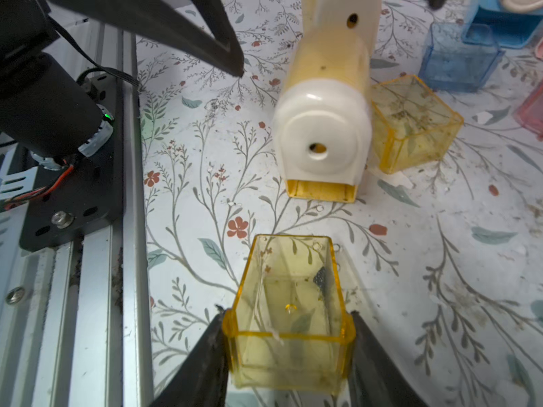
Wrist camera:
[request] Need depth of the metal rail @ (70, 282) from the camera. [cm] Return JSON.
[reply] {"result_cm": 16.7}
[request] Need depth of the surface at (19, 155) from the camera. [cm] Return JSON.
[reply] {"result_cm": 25.2}
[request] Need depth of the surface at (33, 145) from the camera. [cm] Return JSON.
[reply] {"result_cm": 19.2}
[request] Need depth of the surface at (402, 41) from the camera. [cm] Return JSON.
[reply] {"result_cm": 24.1}
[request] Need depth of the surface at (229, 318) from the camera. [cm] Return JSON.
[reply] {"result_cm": 8.6}
